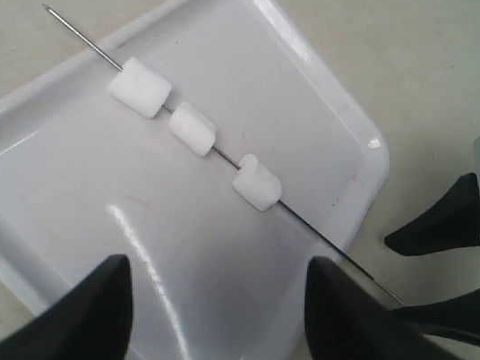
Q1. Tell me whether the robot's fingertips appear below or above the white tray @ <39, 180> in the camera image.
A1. Below.

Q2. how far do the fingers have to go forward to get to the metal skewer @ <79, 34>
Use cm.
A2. 15.8 cm.

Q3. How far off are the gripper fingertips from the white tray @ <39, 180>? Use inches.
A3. 5.1 in.

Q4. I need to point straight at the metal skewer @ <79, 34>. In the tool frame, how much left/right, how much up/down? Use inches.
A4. Left: 3.1 in, up: 2.2 in.

